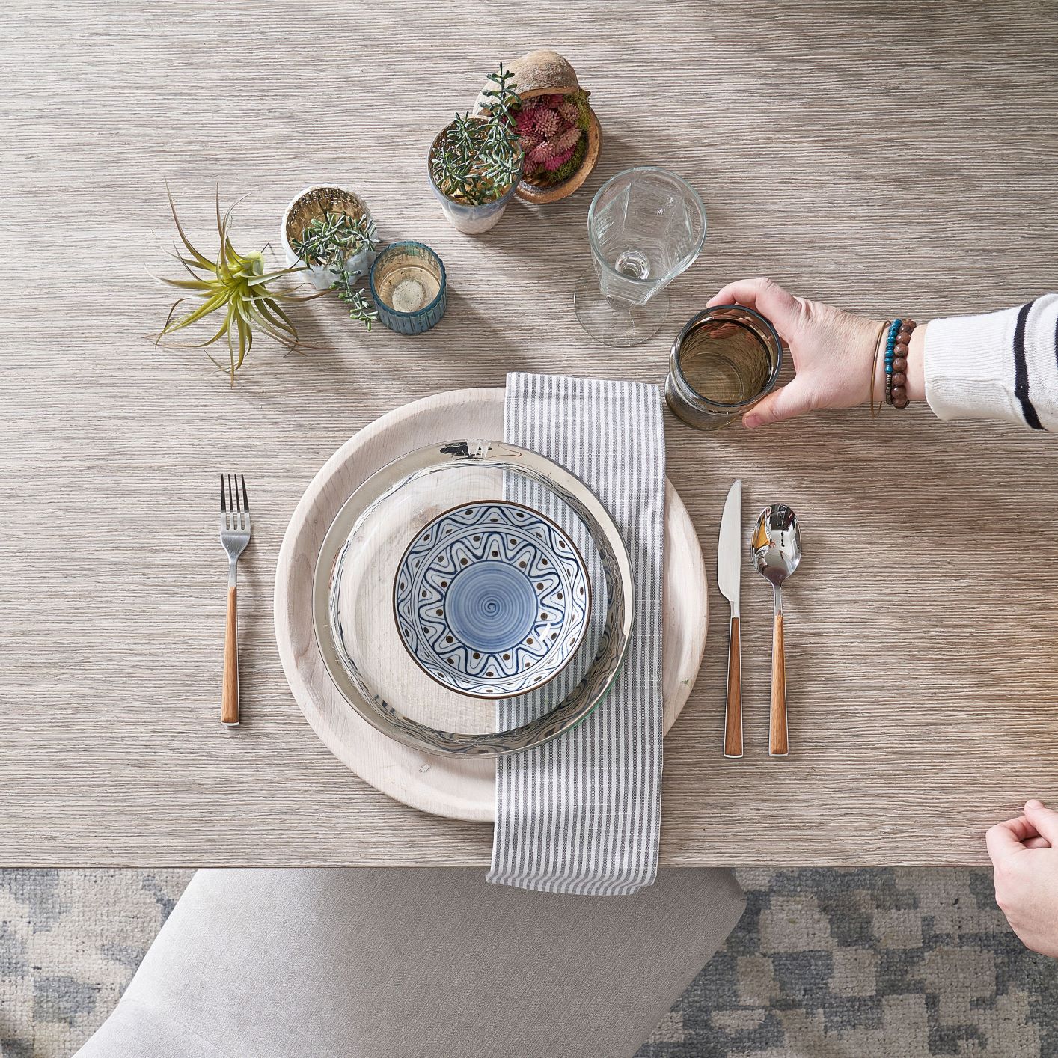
How far from the camera would you say the gray striped napkin is (millimetres)? Tell me briefly.
About 878 mm from the camera.
how far away is the clear glass plate at column 372, row 599 from the camera in this shot
I need it in millimetres. Tell me briefly.
Looks like 863 mm.
How far does the camera sit from the wooden charger plate at column 304, row 652 (millimetres)? Tell me briefly.
That's 891 mm.
Tell me if the knife at column 733, row 597 is nearer to the camera than 400 mm. True or false?
False
Is the spot at column 251, row 896 or is the spot at column 931, row 833 the farther one from the camera? Tell me briefly.
I'd go with the spot at column 251, row 896.
